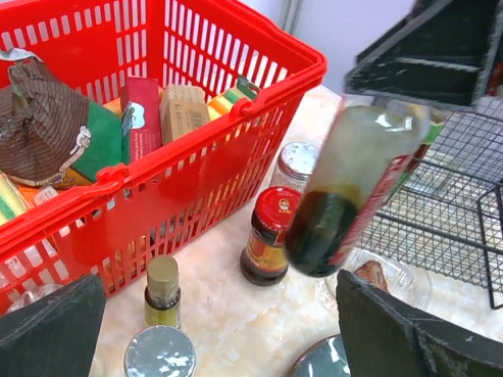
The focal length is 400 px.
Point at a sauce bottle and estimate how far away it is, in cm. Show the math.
Location: (345, 180)
Edge pixels: (316, 162), (382, 201)
Apparent size = sqrt((382 - 316)^2 + (201 - 162)^2) = 77 px
Actual size ≈ 6.0 cm
Distance from the camera = focal length * actual size / apparent size = 400 * 6.0 / 77 = 31.2 cm
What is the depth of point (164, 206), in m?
0.425
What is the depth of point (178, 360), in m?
0.320
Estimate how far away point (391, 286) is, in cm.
55.6
